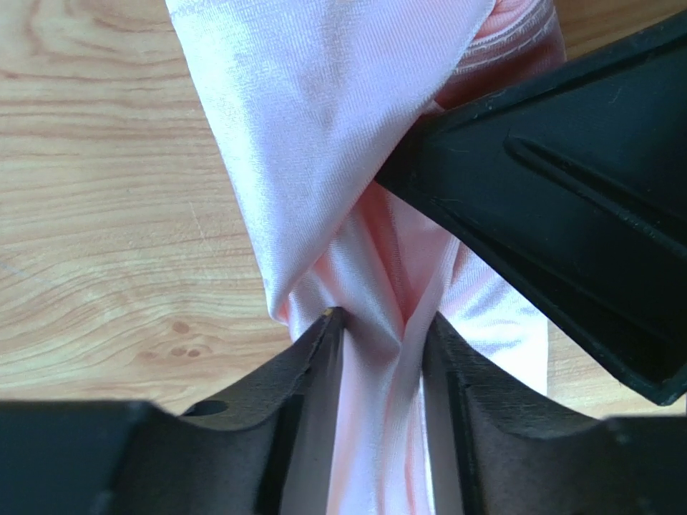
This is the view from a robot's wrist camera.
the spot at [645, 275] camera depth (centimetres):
7.7
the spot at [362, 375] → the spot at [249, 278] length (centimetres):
4.8
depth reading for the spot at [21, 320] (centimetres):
16.7
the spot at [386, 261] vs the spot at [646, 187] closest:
spot at [646, 187]
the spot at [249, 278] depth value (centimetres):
15.3
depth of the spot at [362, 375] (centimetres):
14.6
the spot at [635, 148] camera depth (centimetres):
7.5
